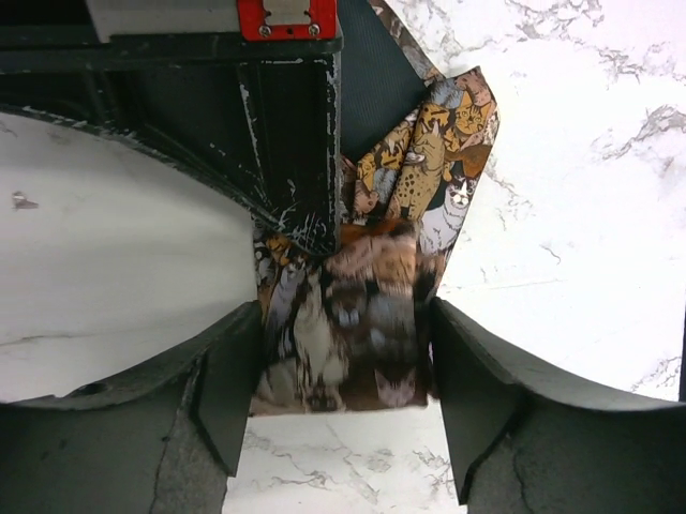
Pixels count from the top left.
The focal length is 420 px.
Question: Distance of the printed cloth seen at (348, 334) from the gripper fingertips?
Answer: 1.5 centimetres

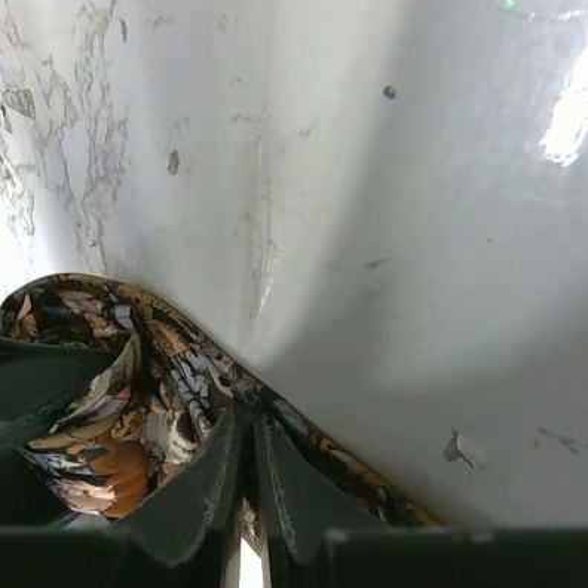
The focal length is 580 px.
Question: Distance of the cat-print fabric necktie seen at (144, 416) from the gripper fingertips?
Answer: 4.3 centimetres

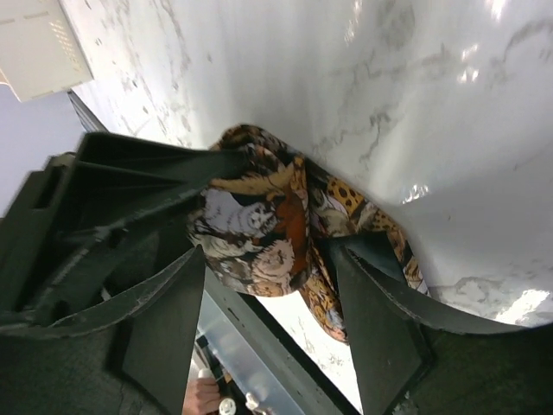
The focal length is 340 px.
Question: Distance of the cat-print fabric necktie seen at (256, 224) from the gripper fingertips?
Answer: 1.5 centimetres

